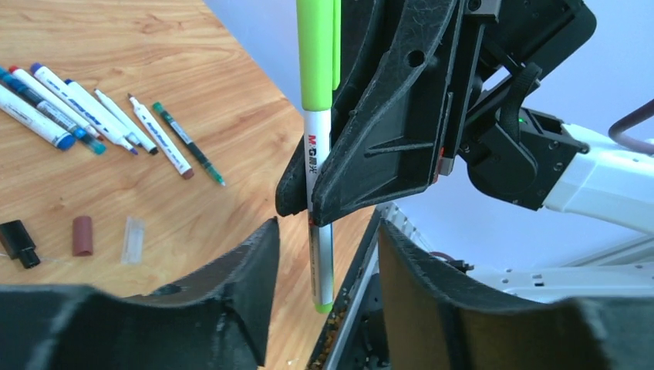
1. Advance the TCP 50 mm along its approach direction: would it remain short of the black cap at (17, 242)?
No
2. 480 mm forward along the gripper axis — would that still leave it short of the green pen at (157, 107)?
No
3. How far ahead of your fingertips is the white pen at (183, 166), counting only the way the gripper faces, in mm? Reply in plain English.
Still 159 mm.
4. Depth to the brown cap at (82, 223), please. Use mm. Reply in plain English.
The depth is 258 mm.
5. so is the brown cap at (82, 223) left of the tool tip or what
Yes
